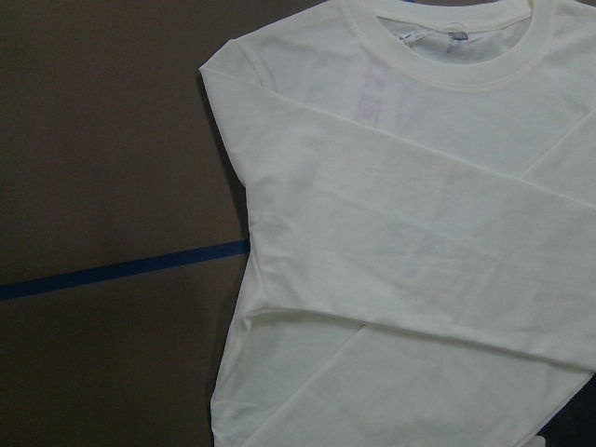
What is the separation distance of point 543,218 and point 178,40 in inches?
12.86

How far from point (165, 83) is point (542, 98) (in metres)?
0.32

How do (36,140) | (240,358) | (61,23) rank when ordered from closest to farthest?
(240,358) < (36,140) < (61,23)

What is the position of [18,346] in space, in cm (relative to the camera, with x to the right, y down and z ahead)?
(-18.3, 7.9, 28.2)

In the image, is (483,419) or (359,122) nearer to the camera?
(483,419)

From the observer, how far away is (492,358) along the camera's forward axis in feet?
1.02

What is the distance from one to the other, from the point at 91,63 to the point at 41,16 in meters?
0.06

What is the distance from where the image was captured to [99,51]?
1.117 feet

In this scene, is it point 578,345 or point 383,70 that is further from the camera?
point 383,70

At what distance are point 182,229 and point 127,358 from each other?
0.09 meters

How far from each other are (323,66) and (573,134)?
0.725 ft

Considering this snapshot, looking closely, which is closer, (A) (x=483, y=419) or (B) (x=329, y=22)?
(A) (x=483, y=419)

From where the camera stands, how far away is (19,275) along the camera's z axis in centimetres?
29.2

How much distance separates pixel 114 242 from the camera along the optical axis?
0.30m

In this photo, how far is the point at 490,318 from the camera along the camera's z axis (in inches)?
12.55

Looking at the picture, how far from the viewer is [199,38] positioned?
0.35 m

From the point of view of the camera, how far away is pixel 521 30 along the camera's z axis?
399 millimetres

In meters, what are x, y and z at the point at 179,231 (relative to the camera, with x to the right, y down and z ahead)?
(-0.086, 0.004, 0.313)

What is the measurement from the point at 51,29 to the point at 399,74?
0.28m

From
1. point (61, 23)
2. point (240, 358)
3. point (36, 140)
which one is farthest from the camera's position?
point (61, 23)

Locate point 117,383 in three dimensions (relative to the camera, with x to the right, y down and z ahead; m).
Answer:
(-0.118, 0.103, 0.284)

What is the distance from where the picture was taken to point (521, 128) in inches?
14.44

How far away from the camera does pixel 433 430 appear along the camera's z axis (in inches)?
11.66
